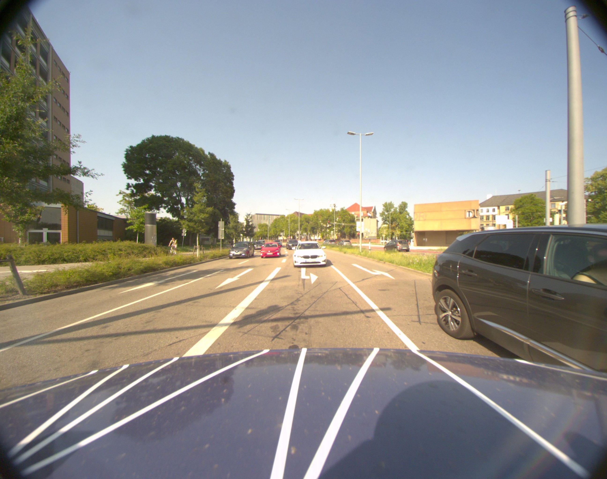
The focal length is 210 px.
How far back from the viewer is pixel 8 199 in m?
5.63

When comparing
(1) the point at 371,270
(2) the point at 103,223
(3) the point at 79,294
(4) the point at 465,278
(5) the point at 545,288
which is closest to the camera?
(5) the point at 545,288

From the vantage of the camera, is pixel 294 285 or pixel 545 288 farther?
pixel 294 285

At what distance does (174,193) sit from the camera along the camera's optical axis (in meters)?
32.3

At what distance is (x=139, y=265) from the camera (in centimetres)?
1048

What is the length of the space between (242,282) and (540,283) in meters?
8.24

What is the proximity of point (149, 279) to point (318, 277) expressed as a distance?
790cm

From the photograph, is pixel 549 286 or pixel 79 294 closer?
pixel 549 286

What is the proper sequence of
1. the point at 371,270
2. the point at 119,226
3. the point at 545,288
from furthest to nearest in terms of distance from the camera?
the point at 119,226 → the point at 371,270 → the point at 545,288

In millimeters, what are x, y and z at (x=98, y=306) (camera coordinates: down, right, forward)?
(1797, -5770, 5959)

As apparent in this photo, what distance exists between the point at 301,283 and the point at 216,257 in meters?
13.7

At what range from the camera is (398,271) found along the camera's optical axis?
33.6ft

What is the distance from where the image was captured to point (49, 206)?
21.0 ft

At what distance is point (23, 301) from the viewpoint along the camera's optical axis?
6086 millimetres

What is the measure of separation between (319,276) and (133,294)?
689cm

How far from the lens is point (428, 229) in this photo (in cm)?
3672

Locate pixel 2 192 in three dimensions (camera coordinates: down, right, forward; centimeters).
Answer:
(-124, -761, 537)

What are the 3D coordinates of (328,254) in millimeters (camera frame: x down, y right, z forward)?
(1355, 2599, 23319)

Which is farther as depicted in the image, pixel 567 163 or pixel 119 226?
pixel 119 226

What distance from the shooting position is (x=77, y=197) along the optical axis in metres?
7.44

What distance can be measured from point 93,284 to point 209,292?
193 inches

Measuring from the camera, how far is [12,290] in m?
6.51

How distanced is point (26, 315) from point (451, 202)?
144ft
